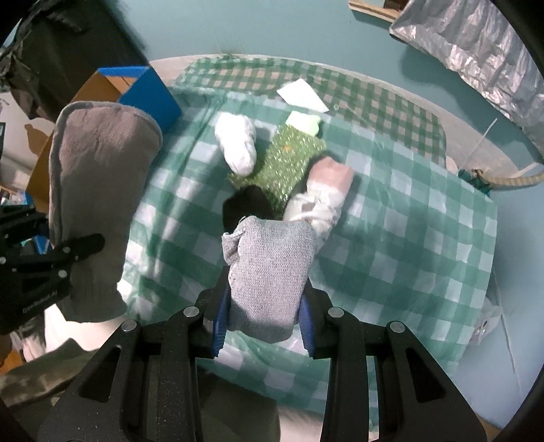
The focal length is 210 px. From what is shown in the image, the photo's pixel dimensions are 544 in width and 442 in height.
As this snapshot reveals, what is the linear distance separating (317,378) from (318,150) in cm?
27.1

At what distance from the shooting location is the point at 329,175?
21.2 cm

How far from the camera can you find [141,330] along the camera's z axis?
0.208ft

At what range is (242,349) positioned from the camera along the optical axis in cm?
21.9

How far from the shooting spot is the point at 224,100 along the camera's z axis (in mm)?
297

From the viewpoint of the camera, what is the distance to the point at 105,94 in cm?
29.7

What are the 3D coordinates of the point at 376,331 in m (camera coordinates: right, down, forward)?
(0.045, 0.044, 0.066)

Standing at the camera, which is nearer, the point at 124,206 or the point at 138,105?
the point at 124,206

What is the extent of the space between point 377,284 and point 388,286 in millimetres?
16

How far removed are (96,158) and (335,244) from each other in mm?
259

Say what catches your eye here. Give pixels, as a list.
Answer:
- silver foil sheet [476, 44]

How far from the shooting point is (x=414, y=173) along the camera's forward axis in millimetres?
237

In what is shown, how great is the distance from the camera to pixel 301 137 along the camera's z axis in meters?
0.228

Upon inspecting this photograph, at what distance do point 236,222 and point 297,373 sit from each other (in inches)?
7.79

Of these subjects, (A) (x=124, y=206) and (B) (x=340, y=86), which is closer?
(A) (x=124, y=206)

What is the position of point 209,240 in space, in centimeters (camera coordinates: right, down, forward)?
(-6.6, 2.5, 25.3)

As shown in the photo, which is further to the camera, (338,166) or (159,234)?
(159,234)

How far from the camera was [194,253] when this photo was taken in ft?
0.826
